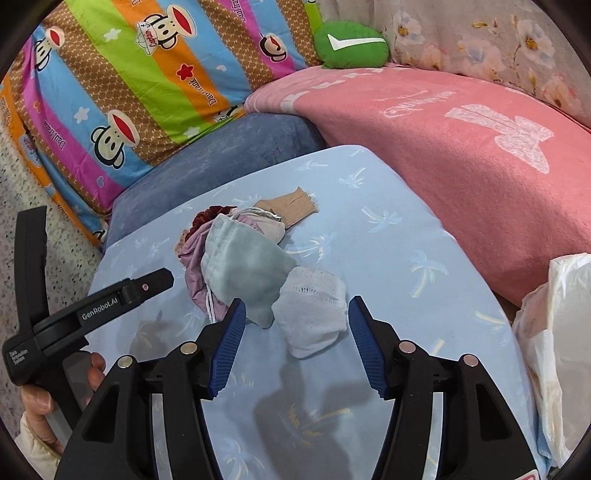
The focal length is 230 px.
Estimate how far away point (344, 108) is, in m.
0.433
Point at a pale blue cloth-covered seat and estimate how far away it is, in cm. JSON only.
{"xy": [286, 417], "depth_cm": 14.4}
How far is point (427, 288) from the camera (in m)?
0.181
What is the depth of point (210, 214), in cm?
29.4
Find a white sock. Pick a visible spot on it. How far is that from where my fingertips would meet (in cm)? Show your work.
Where the fingertips would meet: at (299, 311), depth ≈ 12.9 cm
White sock: at (310, 305), depth ≈ 15.8 cm
Forward = object depth - fingertip depth = 15.8 - 12.9 = 2.9 cm
Right of the fingertips ≈ 0.8 cm
Down from the fingertips ≈ 0.4 cm
Straight-line distance = sqrt(forward^2 + right^2 + down^2) = sqrt(2.9^2 + 0.8^2 + 0.4^2) = 3.0 cm
